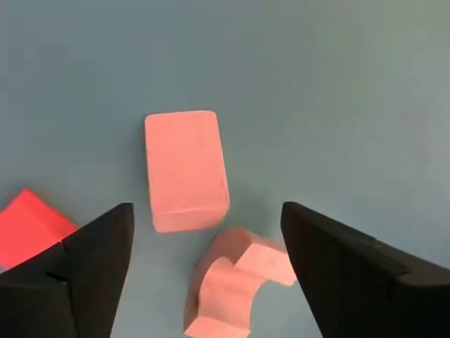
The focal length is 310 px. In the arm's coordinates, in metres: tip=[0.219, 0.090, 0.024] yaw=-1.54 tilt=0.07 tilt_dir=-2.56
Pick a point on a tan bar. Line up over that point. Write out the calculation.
Tan bar: at (186, 183)
Spot straight below the gripper: (211, 201)
Offset right in the image ≈ -0.010 m
Offset up in the image ≈ 0.005 m
Image right, in the arm's axes = (cos(yaw), sin(yaw)) = (cos(-1.54), sin(-1.54)) = (0.031, -1.000)
Image up, in the arm's axes = (-sin(yaw), cos(yaw)) = (1.000, 0.031)
Move = offset right · image right + offset up · image up = -0.010 · (0.031, -1.000) + 0.005 · (1.000, 0.031) = (0.005, 0.010) m
Target = tip + move = (0.219, 0.090) + (0.005, 0.010) = (0.224, 0.100) m
Distance to move = √(0.005² + 0.010²) = 0.011 m
Lined up before the move (within 0.02 m)? 0.011 < 0.02, so yes
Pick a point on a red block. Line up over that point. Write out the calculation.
Red block: at (18, 228)
Spot straight below the gripper: (211, 201)
Offset right in the image ≈ -0.082 m
Offset up in the image ≈ -0.016 m
Image right, in the arm's axes = (cos(yaw), sin(yaw)) = (cos(-1.54), sin(-1.54)) = (0.031, -1.000)
Image up, in the arm's axes = (-sin(yaw), cos(yaw)) = (1.000, 0.031)
Move = offset right · image right + offset up · image up = -0.082 · (0.031, -1.000) + (-0.016) · (1.000, 0.031) = (-0.019, 0.082) m
Target = tip + move = (0.219, 0.090) + (-0.019, 0.082) = (0.200, 0.172) m
Distance to move = √((-0.019)² + 0.082²) = 0.084 m
Lined up before the move (within 0.02 m)? 0.084 ≥ 0.02, so no
